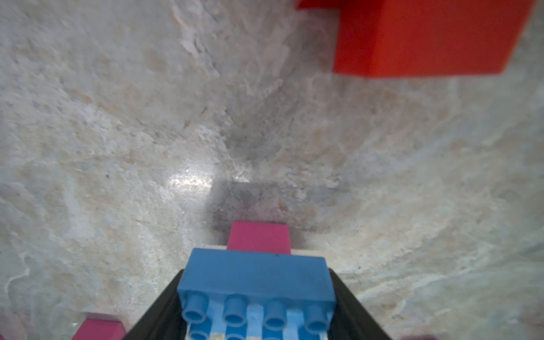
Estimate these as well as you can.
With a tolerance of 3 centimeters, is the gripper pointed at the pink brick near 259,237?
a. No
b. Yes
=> b
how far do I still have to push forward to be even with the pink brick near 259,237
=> 1.3 centimeters.
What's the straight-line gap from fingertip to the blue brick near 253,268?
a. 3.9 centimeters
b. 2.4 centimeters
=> b
